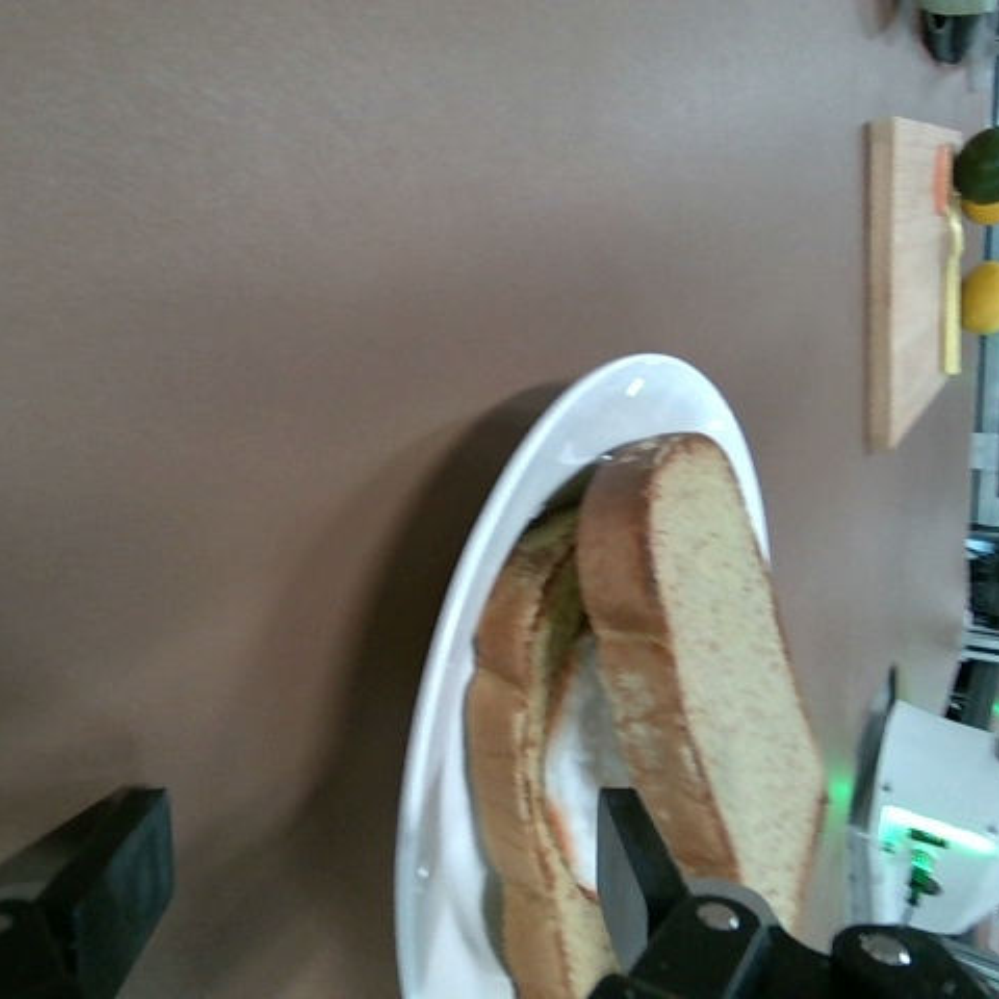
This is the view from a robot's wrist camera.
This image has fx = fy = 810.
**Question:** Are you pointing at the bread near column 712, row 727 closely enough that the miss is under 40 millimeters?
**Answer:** No.

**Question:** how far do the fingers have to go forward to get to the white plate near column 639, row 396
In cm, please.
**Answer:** 7 centimeters forward.

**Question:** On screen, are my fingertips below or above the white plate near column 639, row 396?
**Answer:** The fingertips appear below the white plate near column 639, row 396 in the photo.

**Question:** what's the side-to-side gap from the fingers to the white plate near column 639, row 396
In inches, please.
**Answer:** Should be 3 inches right.

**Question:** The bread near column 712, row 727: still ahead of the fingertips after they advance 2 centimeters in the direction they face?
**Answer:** Yes.

